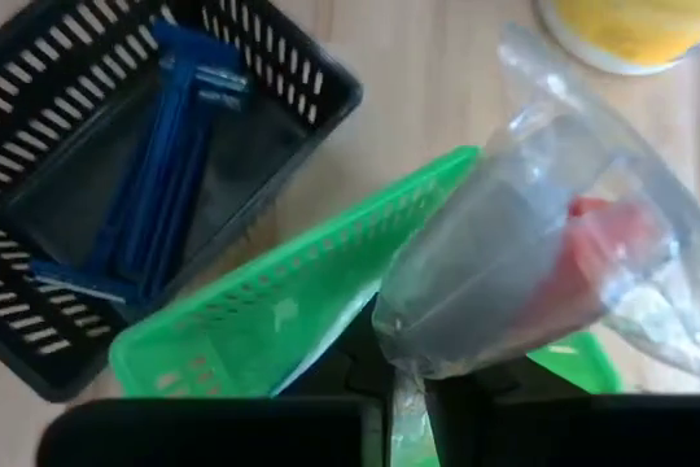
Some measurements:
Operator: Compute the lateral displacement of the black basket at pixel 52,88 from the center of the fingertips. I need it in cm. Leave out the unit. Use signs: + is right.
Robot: -14.4
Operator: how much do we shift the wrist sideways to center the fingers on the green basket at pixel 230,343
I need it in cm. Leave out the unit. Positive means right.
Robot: -7.3
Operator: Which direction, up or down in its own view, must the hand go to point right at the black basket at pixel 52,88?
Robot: up
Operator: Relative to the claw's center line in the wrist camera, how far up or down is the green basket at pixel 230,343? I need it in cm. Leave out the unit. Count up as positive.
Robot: -5.4
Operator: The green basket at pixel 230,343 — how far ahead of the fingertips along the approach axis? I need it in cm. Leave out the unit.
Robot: 6.2
